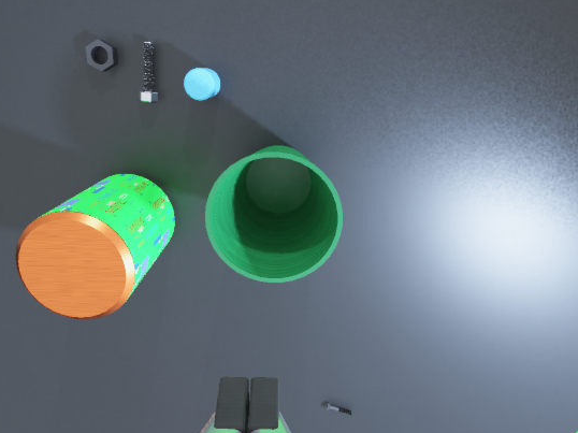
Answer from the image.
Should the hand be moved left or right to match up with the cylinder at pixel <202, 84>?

left

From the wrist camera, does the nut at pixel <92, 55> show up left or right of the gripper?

left

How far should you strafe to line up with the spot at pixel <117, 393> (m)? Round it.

left: 0.16 m

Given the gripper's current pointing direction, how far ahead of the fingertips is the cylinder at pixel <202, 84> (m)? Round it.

0.24 m

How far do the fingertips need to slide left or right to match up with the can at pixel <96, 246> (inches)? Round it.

left: 4 in

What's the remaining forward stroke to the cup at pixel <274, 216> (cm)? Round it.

23 cm

